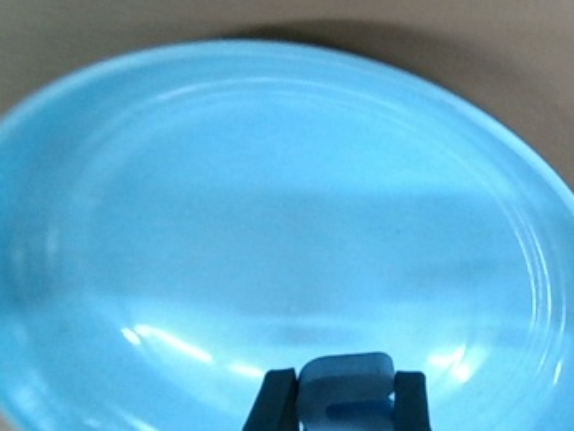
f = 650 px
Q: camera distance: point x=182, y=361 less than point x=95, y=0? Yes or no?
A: No
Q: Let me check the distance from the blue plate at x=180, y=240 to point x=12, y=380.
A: 76mm
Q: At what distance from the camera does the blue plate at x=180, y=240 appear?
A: 204mm
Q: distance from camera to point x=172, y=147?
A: 184mm
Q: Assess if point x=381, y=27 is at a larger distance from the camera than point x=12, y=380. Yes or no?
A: No
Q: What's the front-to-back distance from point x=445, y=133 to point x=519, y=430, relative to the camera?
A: 53mm
